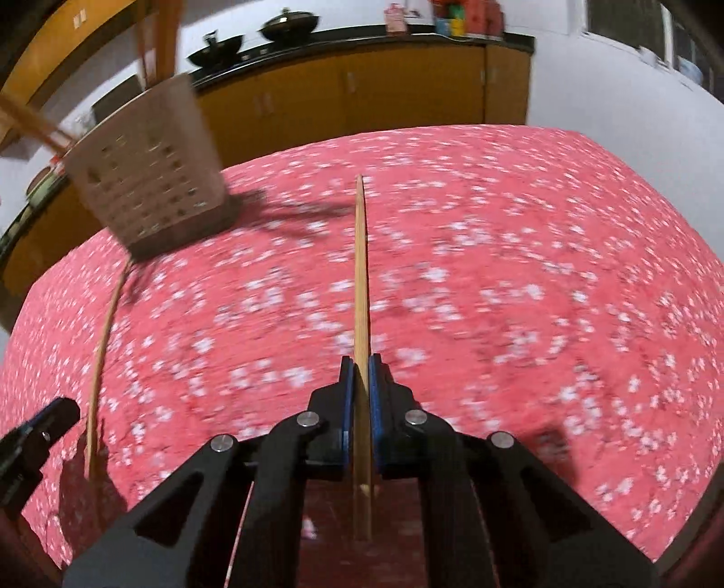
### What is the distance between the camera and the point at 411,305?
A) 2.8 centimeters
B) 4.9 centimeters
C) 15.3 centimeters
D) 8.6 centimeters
C)

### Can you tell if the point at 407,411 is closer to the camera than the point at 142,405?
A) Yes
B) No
A)

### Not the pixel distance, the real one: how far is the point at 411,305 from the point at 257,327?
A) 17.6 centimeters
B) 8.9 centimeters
B)

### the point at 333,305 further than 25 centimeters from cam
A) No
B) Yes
A)

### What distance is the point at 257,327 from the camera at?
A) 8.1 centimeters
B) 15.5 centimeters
B)

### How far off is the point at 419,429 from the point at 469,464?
1.9 centimeters

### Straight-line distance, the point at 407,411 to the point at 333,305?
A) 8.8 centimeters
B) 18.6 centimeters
A)

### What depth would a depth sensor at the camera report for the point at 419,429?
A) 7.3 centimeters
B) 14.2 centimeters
A)

